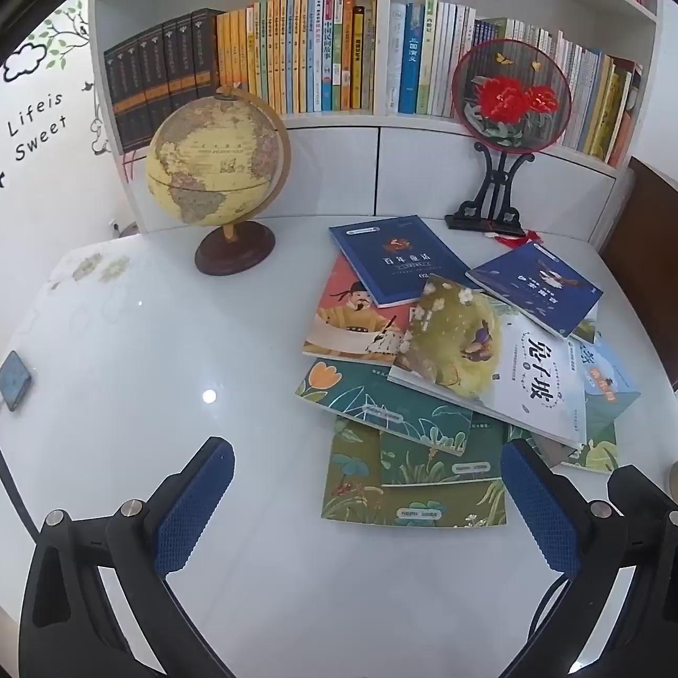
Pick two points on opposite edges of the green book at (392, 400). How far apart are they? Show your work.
Actual size ≈ 16.6 cm
Edge pixels: (308, 371), (470, 428)
Size in pixels = √((470 − 308)² + (428 − 371)²) = 172 px
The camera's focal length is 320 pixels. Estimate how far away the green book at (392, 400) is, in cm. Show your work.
Depth = focal length × actual size / size in pixels = 320 × 16.6 / 172 = 30.9 cm
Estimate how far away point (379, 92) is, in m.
0.37
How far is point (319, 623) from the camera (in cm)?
19.3
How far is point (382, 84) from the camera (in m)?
0.36
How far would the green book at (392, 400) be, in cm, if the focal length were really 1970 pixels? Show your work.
Depth = focal length × actual size / size in pixels = 1970 × 16.6 / 172 = 190.1 cm
